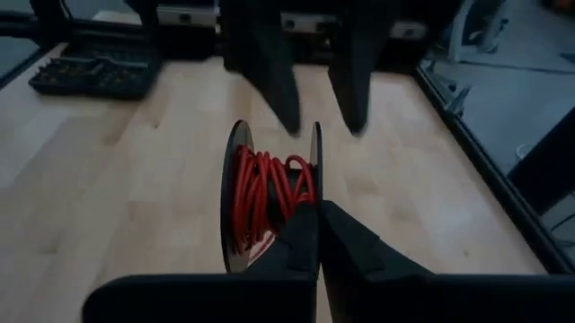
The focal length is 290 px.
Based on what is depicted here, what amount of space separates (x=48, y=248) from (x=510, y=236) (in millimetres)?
508

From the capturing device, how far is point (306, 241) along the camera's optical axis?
7.1 cm

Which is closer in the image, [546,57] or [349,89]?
[349,89]

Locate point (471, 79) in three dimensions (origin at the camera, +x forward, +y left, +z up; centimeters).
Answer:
(260.4, -163.0, 75.0)

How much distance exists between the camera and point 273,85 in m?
0.15

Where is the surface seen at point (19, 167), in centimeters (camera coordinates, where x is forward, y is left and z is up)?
(33.5, 31.4, -0.6)

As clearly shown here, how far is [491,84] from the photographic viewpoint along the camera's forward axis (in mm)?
2581

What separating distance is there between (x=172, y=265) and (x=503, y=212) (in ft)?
1.34

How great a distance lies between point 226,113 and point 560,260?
46.0cm

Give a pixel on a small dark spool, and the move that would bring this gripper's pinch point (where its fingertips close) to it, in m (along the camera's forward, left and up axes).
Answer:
[270, 202], offset (0.010, 0.018, 0.002)

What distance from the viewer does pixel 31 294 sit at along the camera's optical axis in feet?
0.80

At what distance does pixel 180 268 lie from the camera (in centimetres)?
27.6

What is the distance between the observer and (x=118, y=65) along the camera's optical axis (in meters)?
0.48

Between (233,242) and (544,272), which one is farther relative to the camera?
(544,272)

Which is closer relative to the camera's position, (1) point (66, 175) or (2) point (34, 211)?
(2) point (34, 211)

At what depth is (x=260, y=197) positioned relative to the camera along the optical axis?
4.62 inches

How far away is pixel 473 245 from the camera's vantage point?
33.9 centimetres

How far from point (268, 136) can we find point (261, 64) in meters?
0.28
